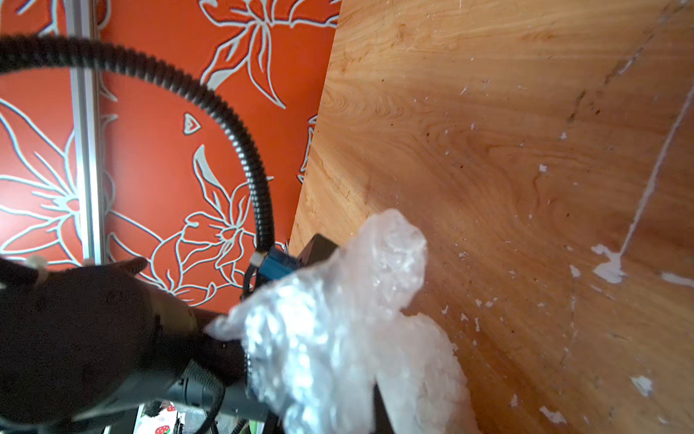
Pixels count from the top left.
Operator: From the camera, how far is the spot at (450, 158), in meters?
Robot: Approx. 0.220 m.
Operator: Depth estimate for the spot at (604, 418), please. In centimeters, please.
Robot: Approx. 12.0 cm.
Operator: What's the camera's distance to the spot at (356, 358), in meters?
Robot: Approx. 0.092 m.
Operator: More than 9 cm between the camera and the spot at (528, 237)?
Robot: Yep.
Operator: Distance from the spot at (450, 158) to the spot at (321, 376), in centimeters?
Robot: Approx. 18.8 cm.
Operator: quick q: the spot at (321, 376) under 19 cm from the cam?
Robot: Yep.
